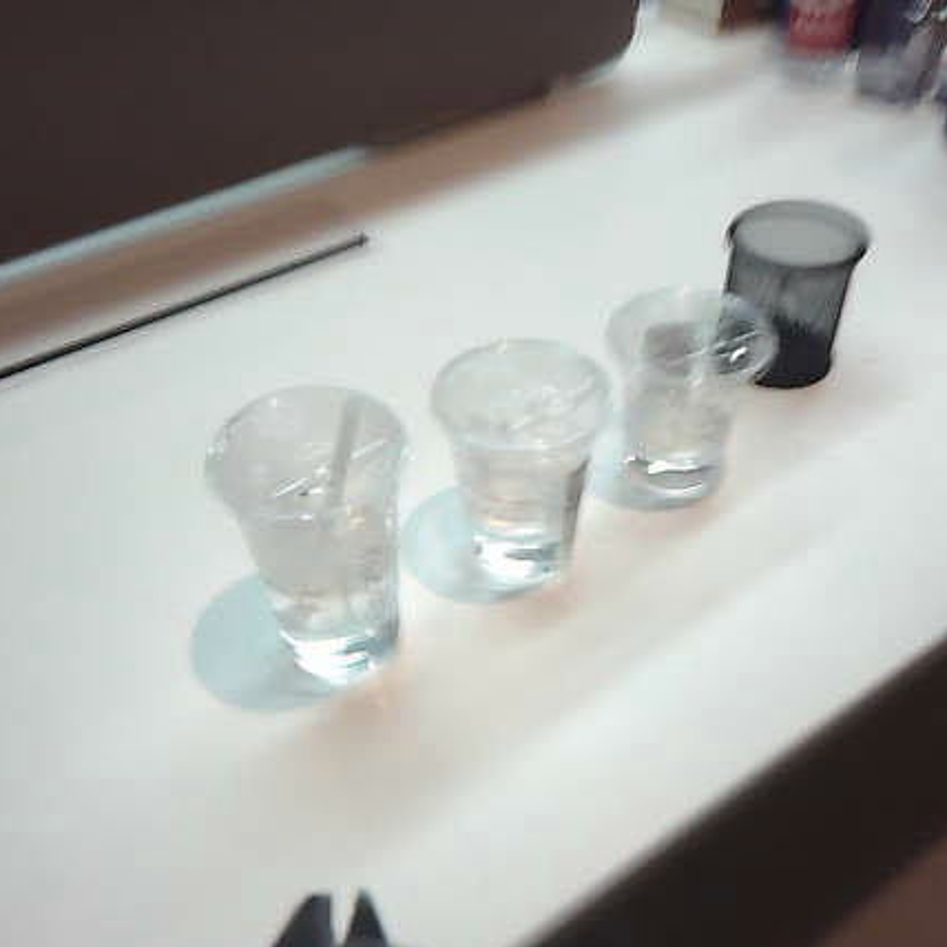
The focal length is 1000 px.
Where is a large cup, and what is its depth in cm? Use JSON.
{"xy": [308, 463], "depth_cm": 47.5}
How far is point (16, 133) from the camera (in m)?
0.80
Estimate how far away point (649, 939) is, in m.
1.32
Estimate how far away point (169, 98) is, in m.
0.85
